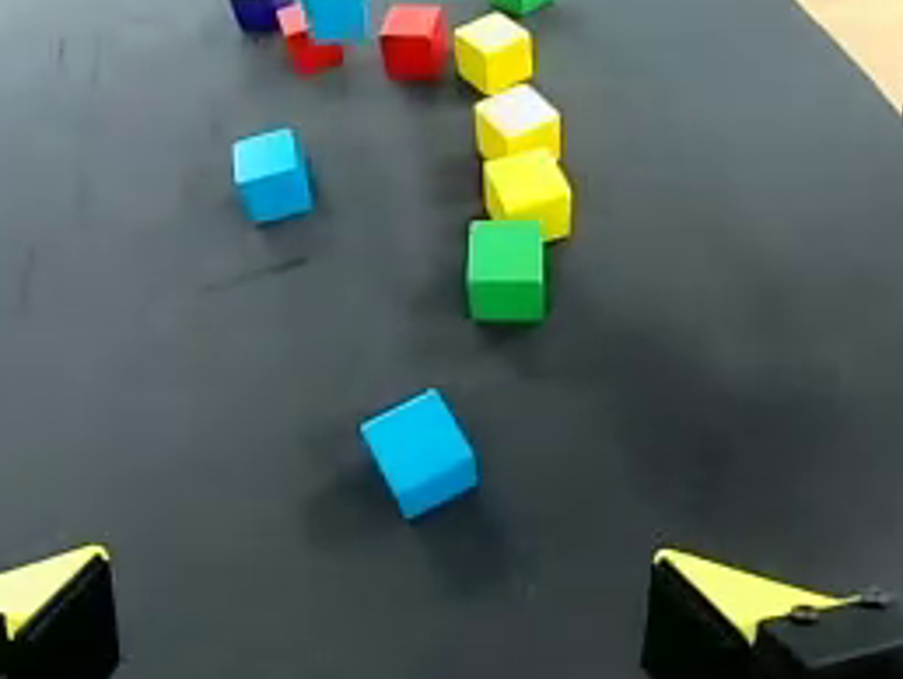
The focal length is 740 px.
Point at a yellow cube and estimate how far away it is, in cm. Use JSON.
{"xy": [526, 187], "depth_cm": 30.6}
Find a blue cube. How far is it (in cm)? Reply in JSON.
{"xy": [418, 442], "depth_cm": 25.0}
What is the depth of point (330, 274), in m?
0.34
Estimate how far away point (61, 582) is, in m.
0.10
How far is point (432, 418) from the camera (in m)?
0.25
